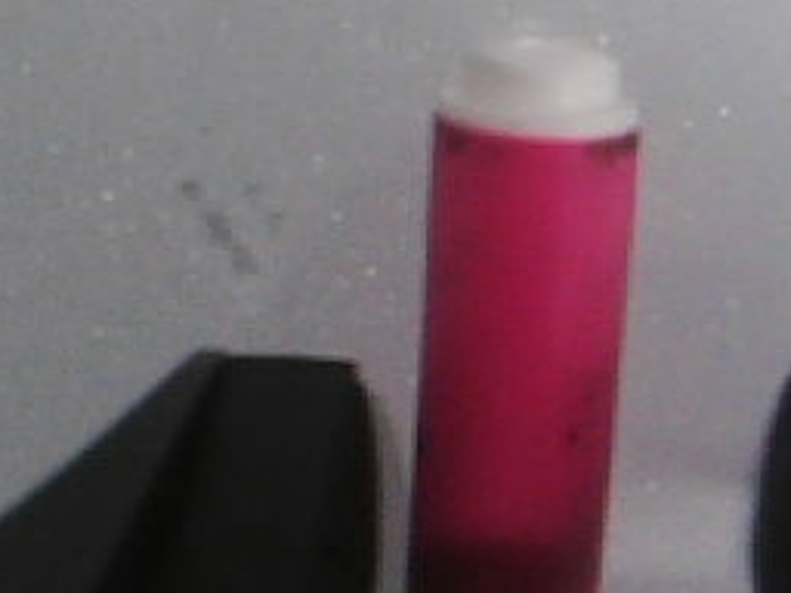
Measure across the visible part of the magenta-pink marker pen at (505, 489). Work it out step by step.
Actual size ~ 1.5 cm
Opposite edges: (415, 484), (603, 496)
Size in pixels = sqrt((603 - 415)**2 + (496 - 484)**2) = 188 px
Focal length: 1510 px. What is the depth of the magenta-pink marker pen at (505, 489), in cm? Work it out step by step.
Depth = focal length * actual size / size in pixels = 1510 * 1.5 / 188 = 12.0 cm
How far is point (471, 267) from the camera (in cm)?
11.6
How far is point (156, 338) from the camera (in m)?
0.129
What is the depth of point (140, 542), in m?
0.090
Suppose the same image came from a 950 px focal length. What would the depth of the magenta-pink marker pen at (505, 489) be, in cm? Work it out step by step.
Depth = focal length * actual size / size in pixels = 950 * 1.5 / 188 = 7.6 cm
